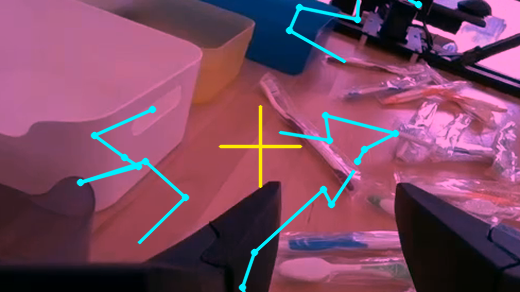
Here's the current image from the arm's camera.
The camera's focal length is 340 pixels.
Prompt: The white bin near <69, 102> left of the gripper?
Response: Yes

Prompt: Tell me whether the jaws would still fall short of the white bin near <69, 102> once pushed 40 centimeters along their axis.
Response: No

